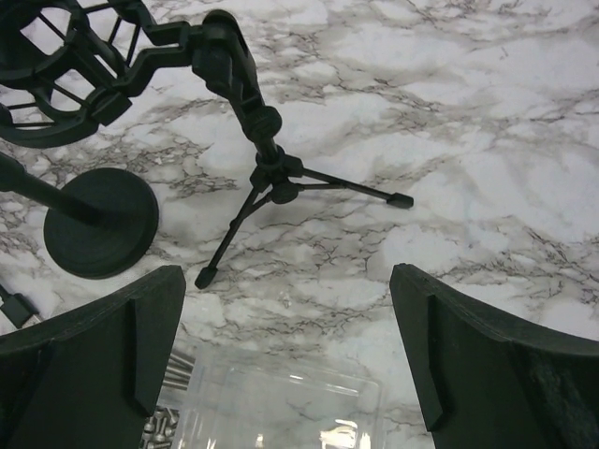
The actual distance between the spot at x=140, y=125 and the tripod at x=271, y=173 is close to 193 millimeters.
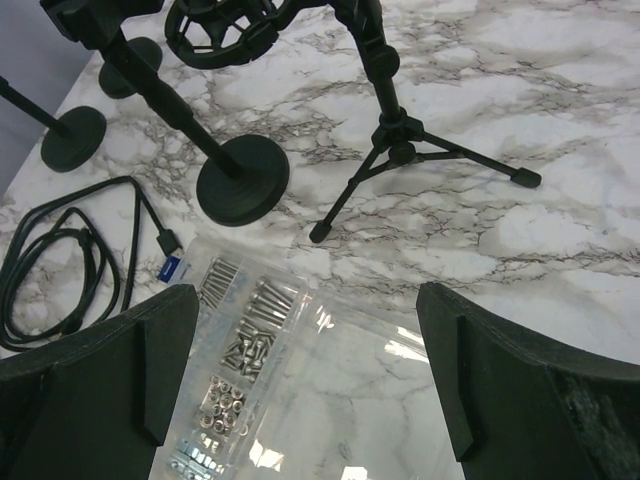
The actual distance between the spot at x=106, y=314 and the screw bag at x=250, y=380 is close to 187 millimeters.
